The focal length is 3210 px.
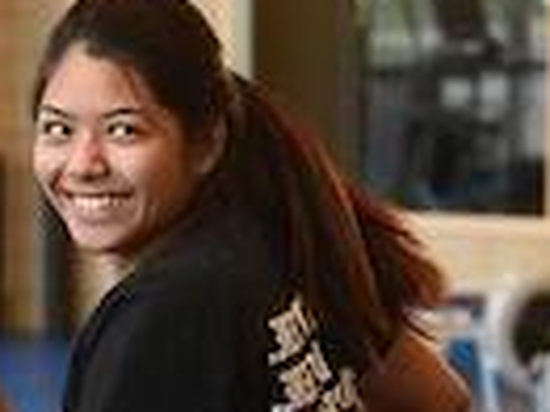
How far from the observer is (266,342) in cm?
265

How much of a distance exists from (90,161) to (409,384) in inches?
21.6

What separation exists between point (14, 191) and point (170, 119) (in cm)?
988

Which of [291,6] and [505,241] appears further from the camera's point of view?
[505,241]

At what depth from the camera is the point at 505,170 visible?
1181 cm

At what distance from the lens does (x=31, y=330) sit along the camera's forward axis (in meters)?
12.5

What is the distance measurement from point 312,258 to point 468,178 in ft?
30.0

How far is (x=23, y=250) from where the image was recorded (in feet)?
41.3

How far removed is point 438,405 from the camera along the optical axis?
316 cm

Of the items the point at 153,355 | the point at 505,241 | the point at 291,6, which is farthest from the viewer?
the point at 505,241

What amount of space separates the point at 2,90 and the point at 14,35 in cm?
22

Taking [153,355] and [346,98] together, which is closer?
[153,355]

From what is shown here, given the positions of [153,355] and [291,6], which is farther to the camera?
[291,6]

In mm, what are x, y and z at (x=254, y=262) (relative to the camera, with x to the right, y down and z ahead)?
(-18, 47, 2685)

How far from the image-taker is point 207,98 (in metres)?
2.77

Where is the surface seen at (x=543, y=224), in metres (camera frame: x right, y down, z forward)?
(0.98, 0.07, 11.67)

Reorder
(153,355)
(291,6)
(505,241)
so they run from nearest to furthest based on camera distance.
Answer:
1. (153,355)
2. (291,6)
3. (505,241)

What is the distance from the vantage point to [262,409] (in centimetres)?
265

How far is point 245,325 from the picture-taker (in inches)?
104

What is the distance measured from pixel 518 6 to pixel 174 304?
918 centimetres

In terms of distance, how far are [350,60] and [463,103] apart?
12.8ft

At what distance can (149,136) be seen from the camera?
2723 millimetres

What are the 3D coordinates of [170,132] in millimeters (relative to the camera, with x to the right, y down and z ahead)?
(-90, -63, 2739)
